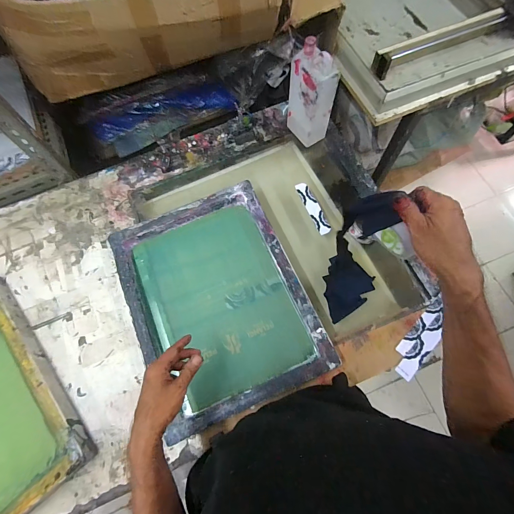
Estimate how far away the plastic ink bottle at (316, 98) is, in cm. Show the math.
Endpoints: (314, 36), (304, 146)
Real size ~ 25.6 cm
Apparent size = sqrt((314 - 304)**2 + (146 - 36)**2) = 110 px
Focal length ~ 290 px
Depth = focal length * real size / apparent size = 290 * 25.6 / 110 = 67.5 cm
